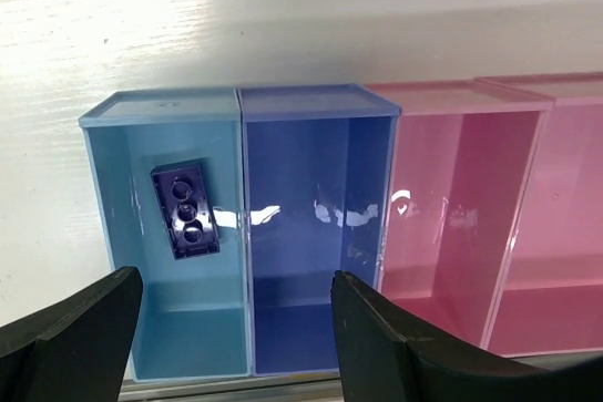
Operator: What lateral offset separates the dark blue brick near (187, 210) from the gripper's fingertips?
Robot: 1.4 inches to the left
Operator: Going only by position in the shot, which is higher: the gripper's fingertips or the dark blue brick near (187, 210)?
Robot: the dark blue brick near (187, 210)
